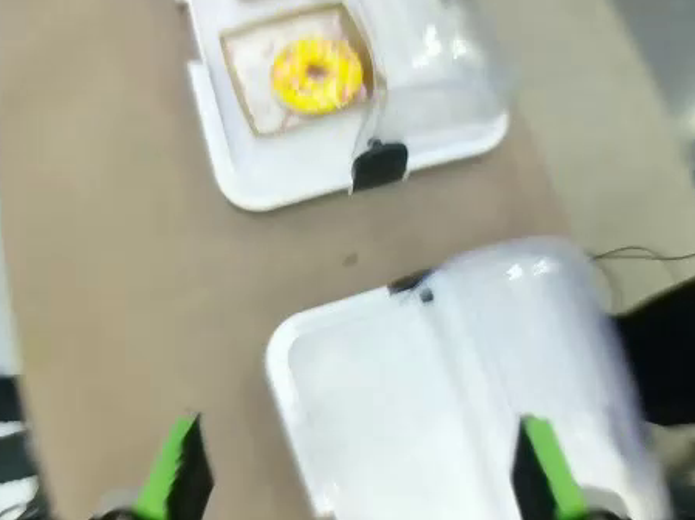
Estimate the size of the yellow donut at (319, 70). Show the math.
Actual span ≈ 9.3 cm
Opposite edges: (271, 75), (362, 75)
Span in pixels = 362 - 271 = 91 px
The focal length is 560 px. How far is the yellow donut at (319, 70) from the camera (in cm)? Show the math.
Depth = focal length * actual span / span in pixels = 560 * 9.3 / 91 = 57.2 cm
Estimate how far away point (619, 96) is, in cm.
159.7
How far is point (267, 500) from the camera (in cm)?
48.7
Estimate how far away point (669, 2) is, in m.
1.718
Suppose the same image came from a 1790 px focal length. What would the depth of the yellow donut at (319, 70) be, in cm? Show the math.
Depth = focal length * actual span / span in pixels = 1790 * 9.3 / 91 = 182.9 cm
